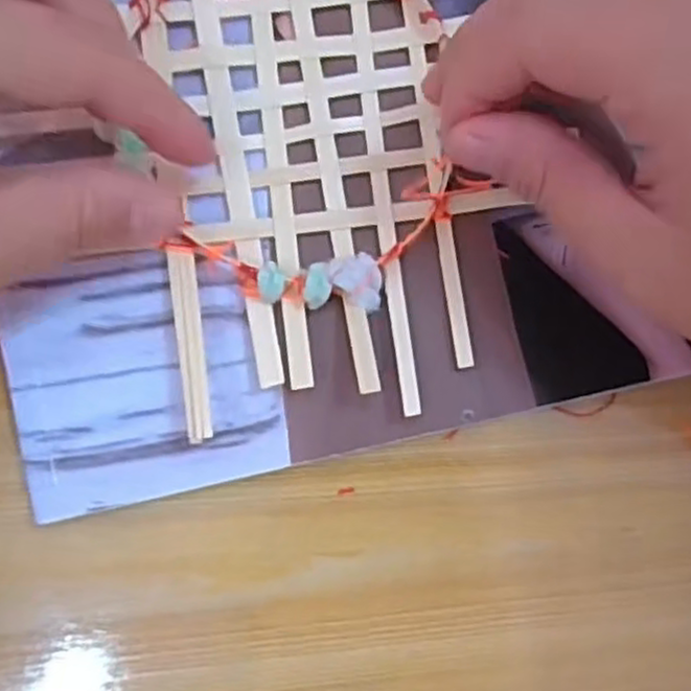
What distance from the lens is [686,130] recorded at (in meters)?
0.14

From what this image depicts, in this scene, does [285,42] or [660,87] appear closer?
[660,87]

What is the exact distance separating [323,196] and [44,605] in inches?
5.48

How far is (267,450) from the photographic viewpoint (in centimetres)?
21.7

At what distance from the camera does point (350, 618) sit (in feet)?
0.72

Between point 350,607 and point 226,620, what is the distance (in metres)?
0.04

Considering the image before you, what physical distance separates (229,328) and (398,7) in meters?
0.11

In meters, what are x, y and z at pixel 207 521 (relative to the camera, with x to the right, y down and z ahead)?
(-0.039, 0.051, 0.222)

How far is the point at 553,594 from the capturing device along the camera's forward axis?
21.9cm

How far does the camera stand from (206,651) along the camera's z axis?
0.720 feet

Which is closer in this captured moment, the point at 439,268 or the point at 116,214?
the point at 116,214

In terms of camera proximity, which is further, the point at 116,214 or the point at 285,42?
the point at 285,42

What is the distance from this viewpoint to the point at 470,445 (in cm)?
22.3

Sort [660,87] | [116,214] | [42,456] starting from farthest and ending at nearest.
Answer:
[42,456] → [116,214] → [660,87]

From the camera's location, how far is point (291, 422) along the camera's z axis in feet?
0.72

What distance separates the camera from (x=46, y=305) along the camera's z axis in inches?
8.59

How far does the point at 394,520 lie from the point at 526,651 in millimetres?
55

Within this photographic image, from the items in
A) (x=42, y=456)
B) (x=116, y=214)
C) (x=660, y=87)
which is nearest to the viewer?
(x=660, y=87)

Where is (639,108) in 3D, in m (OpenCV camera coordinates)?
(0.059, -0.048, 0.147)

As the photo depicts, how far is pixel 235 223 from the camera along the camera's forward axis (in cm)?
22.3

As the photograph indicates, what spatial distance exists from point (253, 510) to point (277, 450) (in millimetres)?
20

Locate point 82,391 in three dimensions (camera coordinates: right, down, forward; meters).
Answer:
(-0.071, 0.013, 0.217)

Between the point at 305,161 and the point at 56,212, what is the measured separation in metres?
0.07
